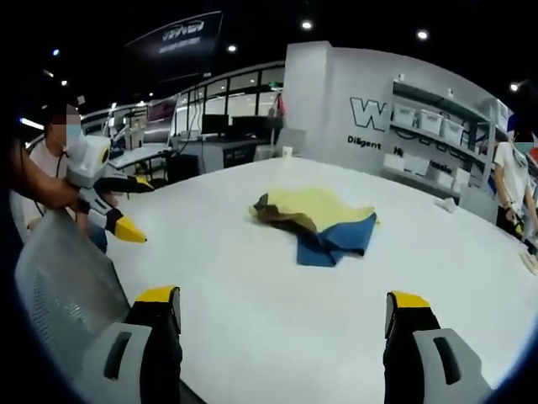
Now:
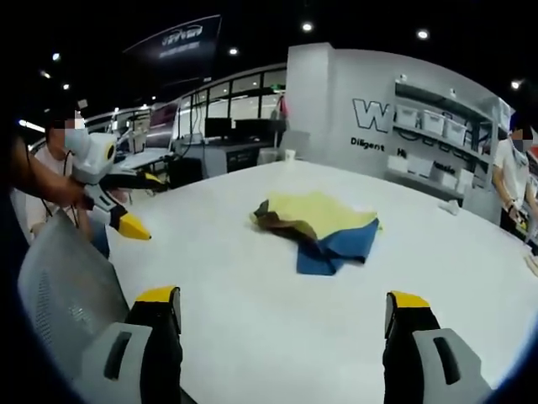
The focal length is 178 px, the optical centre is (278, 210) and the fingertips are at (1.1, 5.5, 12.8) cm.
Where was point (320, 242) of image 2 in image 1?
[320, 234]
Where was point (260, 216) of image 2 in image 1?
[259, 209]
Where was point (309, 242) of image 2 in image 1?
[309, 235]
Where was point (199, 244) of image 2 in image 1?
[198, 238]
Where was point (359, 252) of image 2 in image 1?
[358, 245]
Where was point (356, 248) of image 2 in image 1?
[355, 241]
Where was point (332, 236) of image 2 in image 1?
[331, 228]
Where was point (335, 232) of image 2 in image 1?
[334, 225]
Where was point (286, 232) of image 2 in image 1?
[285, 225]
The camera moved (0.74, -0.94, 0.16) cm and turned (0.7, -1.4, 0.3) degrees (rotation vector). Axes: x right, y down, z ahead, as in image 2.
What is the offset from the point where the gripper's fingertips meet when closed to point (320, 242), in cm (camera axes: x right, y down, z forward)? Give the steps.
In image 1: (320, 234)
Lens distortion: small
Without the rotation = (320, 234) rotated by (-0.7, 1.4, -0.3) degrees = (325, 236)
Shift in y = 236 - 242 = -6 px, too small to triangulate
Depth by eye ~ 31.8 cm
Right of the camera ~ 7.7 cm
Down from the camera ~ 5.8 cm
Offset = (right, down, depth) - fingertips = (7.7, 5.8, 31.8) - (1.1, 5.5, 12.8) = (6.6, 0.3, 19.0) cm
If I closed now, would that point be between the fingertips? no
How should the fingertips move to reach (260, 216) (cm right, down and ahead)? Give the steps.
In image 1: (259, 209)
Lens distortion: small
Without the rotation = (259, 209) rotated by (-0.7, 1.4, -0.3) degrees = (263, 211)
Shift in y = 211 - 216 = -5 px, too small to triangulate
Depth by eye ~ 38.0 cm
Right of the camera ~ -4.0 cm
Down from the camera ~ 1.2 cm
Offset = (right, down, depth) - fingertips = (-4.0, 1.2, 38.0) - (1.1, 5.5, 12.8) = (-5.1, -4.3, 25.2) cm
If I closed now, would that point be between the fingertips? no
